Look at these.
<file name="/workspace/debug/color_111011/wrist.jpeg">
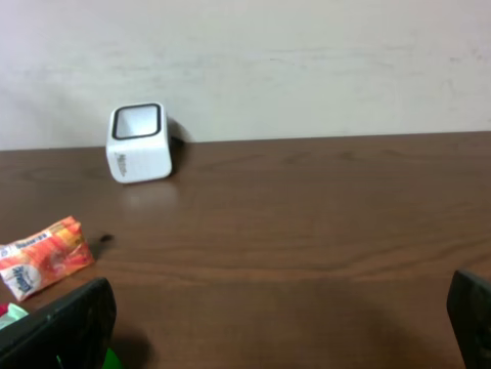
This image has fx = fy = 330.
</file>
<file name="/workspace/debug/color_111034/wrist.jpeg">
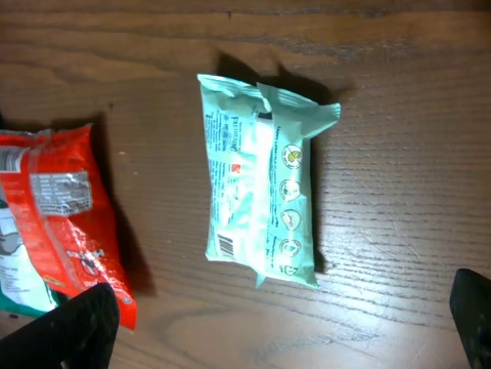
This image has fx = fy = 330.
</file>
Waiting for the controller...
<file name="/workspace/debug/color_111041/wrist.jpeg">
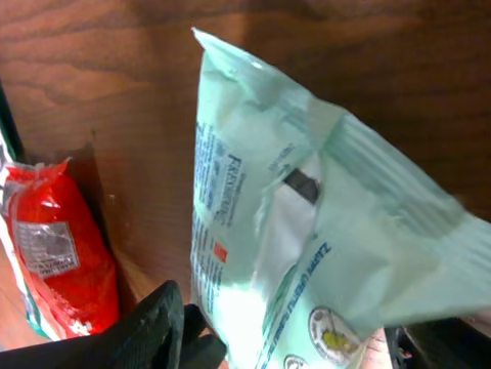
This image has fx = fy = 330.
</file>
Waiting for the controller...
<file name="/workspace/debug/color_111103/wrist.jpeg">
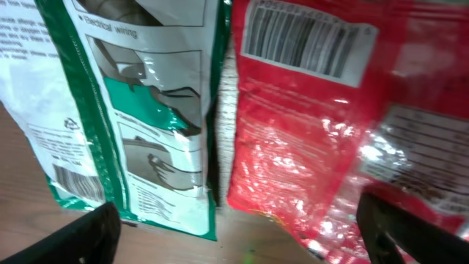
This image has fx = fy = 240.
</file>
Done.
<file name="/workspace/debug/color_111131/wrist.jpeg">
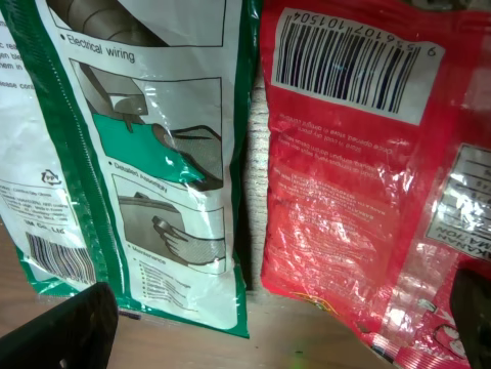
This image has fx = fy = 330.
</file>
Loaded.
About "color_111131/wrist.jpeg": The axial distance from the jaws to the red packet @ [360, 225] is 21 mm.
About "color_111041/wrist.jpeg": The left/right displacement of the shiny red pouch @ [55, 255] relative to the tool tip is 122 mm left.
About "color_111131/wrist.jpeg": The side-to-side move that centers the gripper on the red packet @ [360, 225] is 28 mm right.
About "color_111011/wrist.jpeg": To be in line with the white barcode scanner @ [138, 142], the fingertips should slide 198 mm left.
